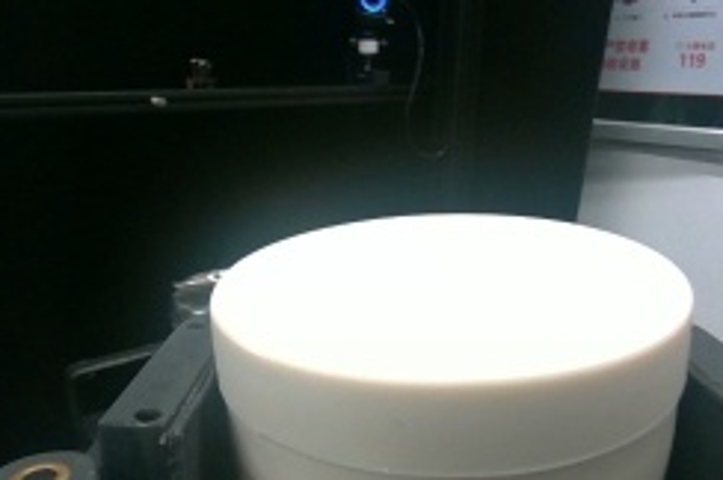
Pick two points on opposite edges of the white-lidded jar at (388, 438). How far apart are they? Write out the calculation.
True size ≈ 4.7 cm
Endpoints: (235, 438), (671, 438)
Size in the image = 671 - 235 = 436 px
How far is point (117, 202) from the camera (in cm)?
120.7
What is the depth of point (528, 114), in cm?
141.1
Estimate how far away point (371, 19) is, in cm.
140.4
